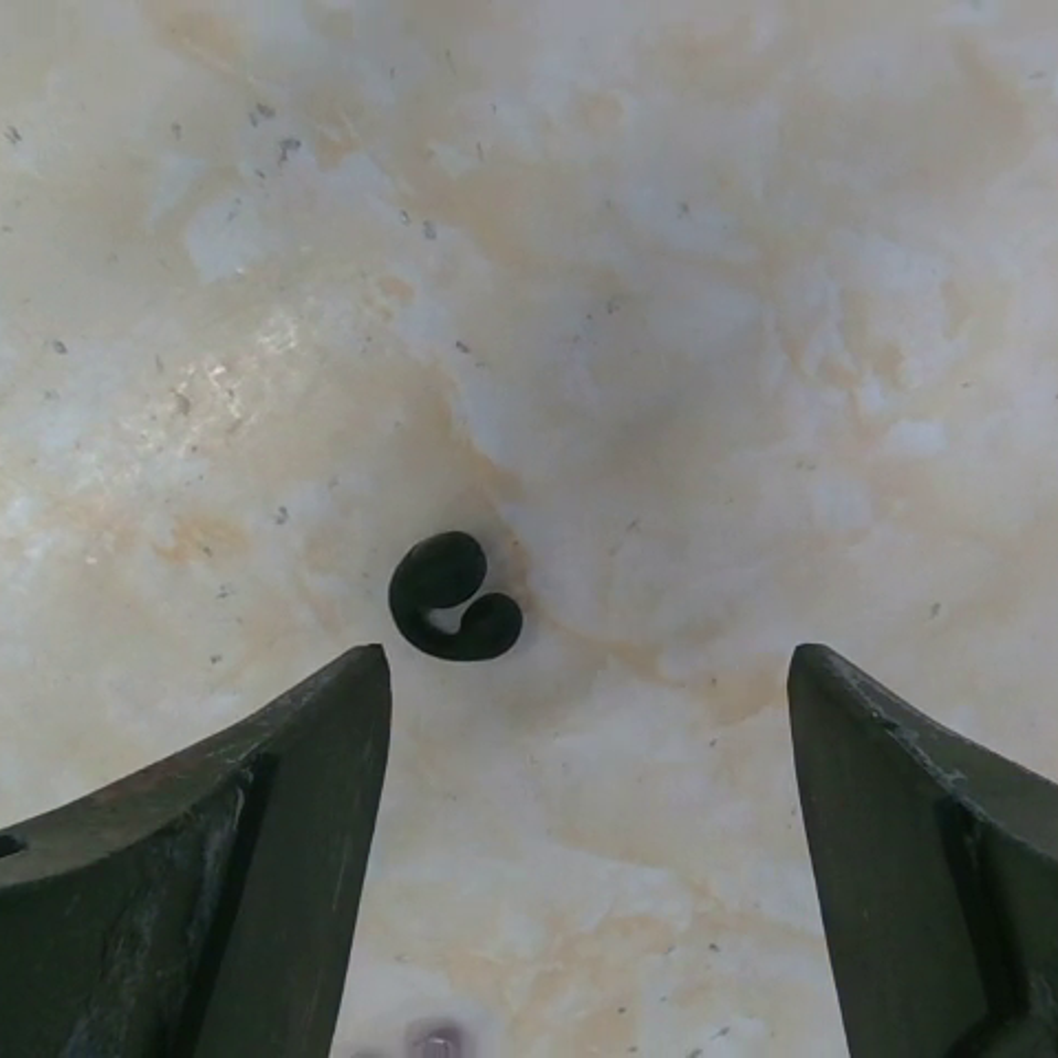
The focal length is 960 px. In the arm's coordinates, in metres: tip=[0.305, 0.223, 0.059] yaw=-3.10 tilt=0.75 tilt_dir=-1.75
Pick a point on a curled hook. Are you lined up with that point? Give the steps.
Curled hook: at (437, 578)
Where the gripper would land, going straight down: (548, 605)
Error right in the picture ≈ -0.022 m
Error up in the picture ≈ 0.007 m
Picture right, in the arm's axes = (cos(yaw), sin(yaw)) = (cos(-3.10), sin(-3.10)) = (-0.999, -0.042)
Picture up, in the arm's axes = (-sin(yaw), cos(yaw)) = (0.042, -0.999)
Move = error right × picture right + error up × picture up = -0.022 × (-0.999, -0.042) + 0.007 × (0.042, -0.999) = (0.022, -0.006) m
New position = tip + move = (0.305, 0.223) + (0.022, -0.006) = (0.327, 0.217) m
Length of the move = √(0.022² + (-0.006)²) = 0.023 m
Lined up (within 0.02 m)? 0.023 ≥ 0.02, so no
